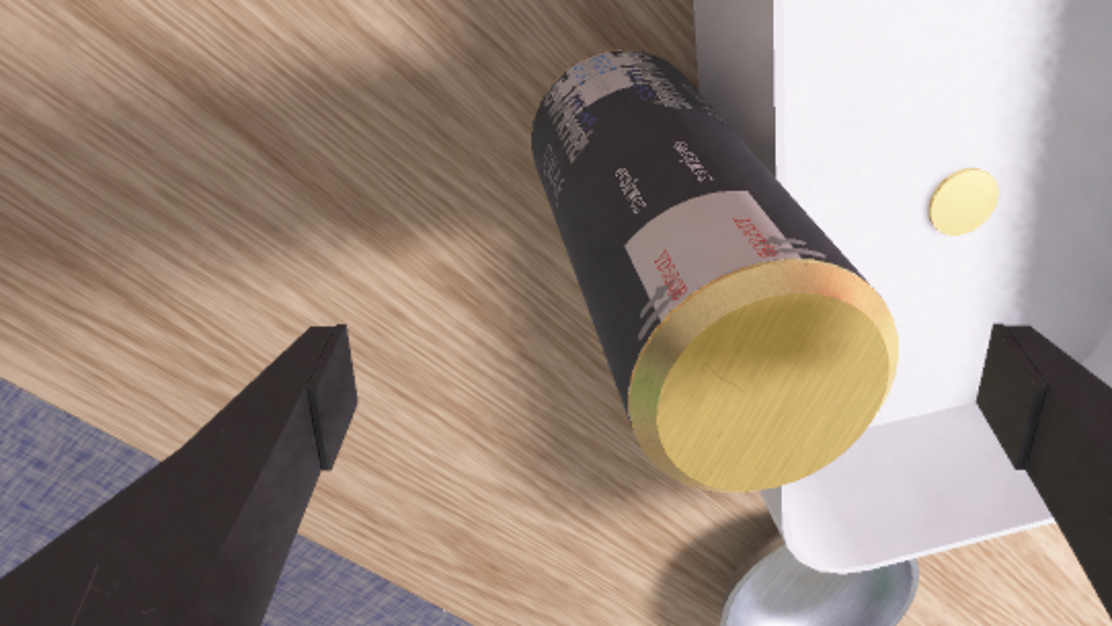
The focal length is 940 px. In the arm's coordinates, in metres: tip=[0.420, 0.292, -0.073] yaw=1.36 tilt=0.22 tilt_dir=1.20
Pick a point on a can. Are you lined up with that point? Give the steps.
Can: pixel (706, 282)
Where the gripper would land: (655, 336)
Gap right in the image ≈ 0.010 m
Gap up in the image ≈ 0.008 m
Image right, in the arm's axes = (cos(yaw), sin(yaw)) = (cos(1.36), sin(1.36)) = (0.209, 0.978)
Image up, in the arm's axes = (-sin(yaw), cos(yaw)) = (-0.978, 0.209)
Move = gap right × image right + gap up × image up = 0.010 × (0.209, 0.978) + 0.008 × (-0.978, 0.209) = (-0.006, 0.011) m
Target = tip + move = (0.420, 0.292) + (-0.006, 0.011) = (0.414, 0.303) m
Distance to move = √((-0.006)² + 0.011²) = 0.013 m
Lined up (within 0.02 m)? 0.013 < 0.02, so yes
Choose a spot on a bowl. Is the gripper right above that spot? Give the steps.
Bowl: pixel (809, 610)
Where the gripper would land: (655, 336)
Gap right in the image ≈ 0.109 m
Gap up in the image ≈ -0.246 m
Image right, in the arm's axes = (cos(yaw), sin(yaw)) = (cos(1.36), sin(1.36)) = (0.209, 0.978)
Image up, in the arm's axes = (-sin(yaw), cos(yaw)) = (-0.978, 0.209)
Move = gap right × image right + gap up × image up = 0.109 × (0.209, 0.978) + (-0.246) × (-0.978, 0.209) = (0.263, 0.055) m
Target = tip + move = (0.420, 0.292) + (0.263, 0.055) = (0.683, 0.347) m
Distance to move = √(0.263² + 0.055²) = 0.269 m
Lined up (within 0.02 m)? 0.269 ≥ 0.02, so no
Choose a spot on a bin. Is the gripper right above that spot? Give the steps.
Bin: pixel (1035, 42)
Where the gripper would land: (655, 336)
Gap right in the image ≈ 0.159 m
Gap up in the image ≈ 0.004 m
Image right, in the arm's axes = (cos(yaw), sin(yaw)) = (cos(1.36), sin(1.36)) = (0.209, 0.978)
Image up, in the arm's axes = (-sin(yaw), cos(yaw)) = (-0.978, 0.209)
Move = gap right × image right + gap up × image up = 0.159 × (0.209, 0.978) + 0.004 × (-0.978, 0.209) = (0.029, 0.156) m
Target = tip + move = (0.420, 0.292) + (0.029, 0.156) = (0.449, 0.448) m
Distance to move = √(0.029² + 0.156²) = 0.159 m
Lined up (within 0.02 m)? 0.159 ≥ 0.02, so no
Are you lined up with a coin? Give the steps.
Coin: pixel (963, 202)
Where the gripper would land: (655, 336)
Gap right in the image ≈ 0.142 m
Gap up in the image ≈ -0.049 m (as if seen from straight overhead; perspective puts the point's pixel above the landing spot)
Image right, in the arm's axes = (cos(yaw), sin(yaw)) = (cos(1.36), sin(1.36)) = (0.209, 0.978)
Image up, in the arm's axes = (-sin(yaw), cos(yaw)) = (-0.978, 0.209)
Move = gap right × image right + gap up × image up = 0.142 × (0.209, 0.978) + (-0.049) × (-0.978, 0.209) = (0.078, 0.129) m
Target = tip + move = (0.420, 0.292) + (0.078, 0.129) = (0.498, 0.421) m
Distance to move = √(0.078² + 0.129²) = 0.151 m
Lined up (within 0.02 m)? 0.151 ≥ 0.02, so no
